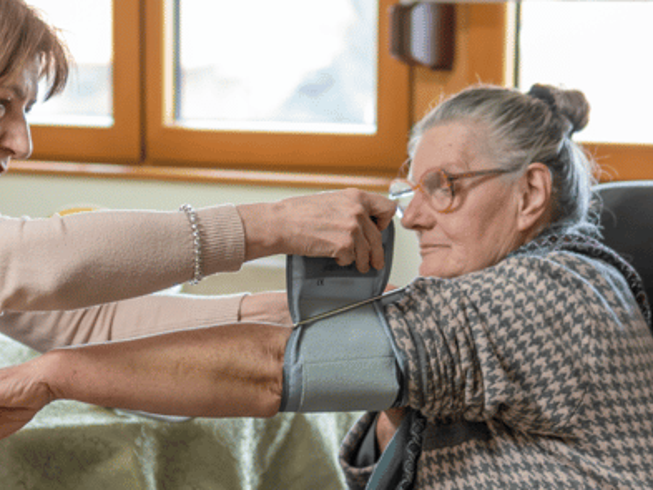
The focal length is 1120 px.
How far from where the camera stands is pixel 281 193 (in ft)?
9.05

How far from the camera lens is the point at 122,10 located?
2967 mm

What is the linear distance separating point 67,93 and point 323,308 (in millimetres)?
2179

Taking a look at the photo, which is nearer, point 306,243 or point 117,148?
point 306,243

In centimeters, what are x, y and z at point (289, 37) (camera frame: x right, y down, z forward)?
(-10, -54, 291)

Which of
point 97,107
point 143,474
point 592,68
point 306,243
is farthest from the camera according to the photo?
point 97,107

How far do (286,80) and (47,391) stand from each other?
196 cm

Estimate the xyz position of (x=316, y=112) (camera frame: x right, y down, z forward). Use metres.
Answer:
(-0.03, -0.35, 2.94)

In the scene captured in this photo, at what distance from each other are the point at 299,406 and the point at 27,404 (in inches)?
11.1

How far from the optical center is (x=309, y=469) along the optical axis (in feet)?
5.71

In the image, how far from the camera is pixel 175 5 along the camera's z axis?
2987 millimetres

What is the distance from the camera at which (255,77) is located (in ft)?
9.77

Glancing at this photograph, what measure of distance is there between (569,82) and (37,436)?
5.26ft

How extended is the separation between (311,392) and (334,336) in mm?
64

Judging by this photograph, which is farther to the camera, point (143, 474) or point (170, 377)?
point (143, 474)

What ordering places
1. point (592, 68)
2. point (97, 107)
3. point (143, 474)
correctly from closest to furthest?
point (143, 474), point (592, 68), point (97, 107)

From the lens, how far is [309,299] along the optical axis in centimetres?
118

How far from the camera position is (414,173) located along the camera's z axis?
1.48 meters

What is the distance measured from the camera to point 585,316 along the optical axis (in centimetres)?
124

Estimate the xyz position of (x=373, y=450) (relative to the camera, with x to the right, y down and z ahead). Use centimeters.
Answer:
(6, 27, 146)

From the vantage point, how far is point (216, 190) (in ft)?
9.29

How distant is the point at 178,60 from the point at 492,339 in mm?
2010

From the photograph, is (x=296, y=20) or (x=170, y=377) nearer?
(x=170, y=377)
